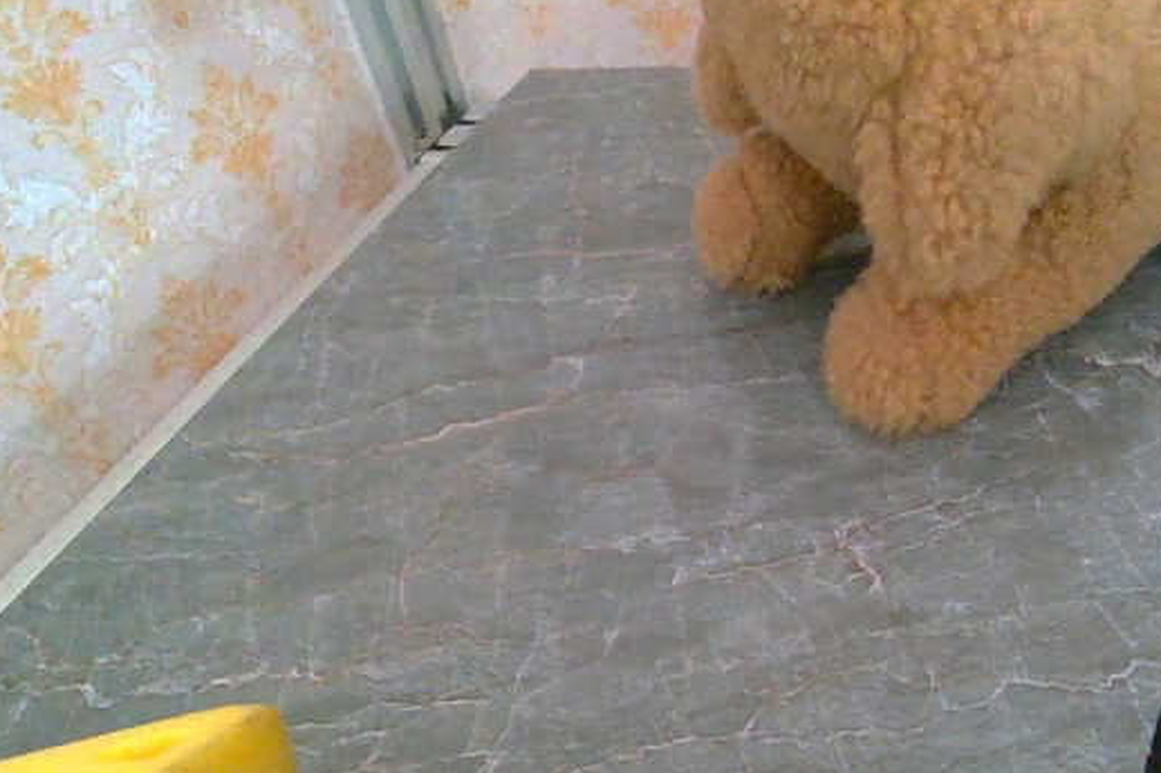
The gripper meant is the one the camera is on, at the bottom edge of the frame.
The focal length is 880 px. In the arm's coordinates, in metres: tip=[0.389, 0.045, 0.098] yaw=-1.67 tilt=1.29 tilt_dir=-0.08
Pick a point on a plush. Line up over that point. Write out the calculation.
Plush: pixel (978, 88)
Spot straight below the gripper: below the image
Offset right in the image ≈ 0.057 m
Offset up in the image ≈ 0.133 m
Image right, in the arm's axes = (cos(yaw), sin(yaw)) = (cos(-1.67), sin(-1.67)) = (-0.099, -0.995)
Image up, in the arm's axes = (-sin(yaw), cos(yaw)) = (0.995, -0.099)
Move = offset right · image right + offset up · image up = 0.057 · (-0.099, -0.995) + 0.133 · (0.995, -0.099) = (0.127, -0.070) m
Goal = tip + move = (0.389, 0.045) + (0.127, -0.070) = (0.516, -0.025) m
Distance to move = √(0.127² + (-0.070)²) = 0.145 m
Lined up already (within 0.02 m)? 0.145 ≥ 0.02, so no
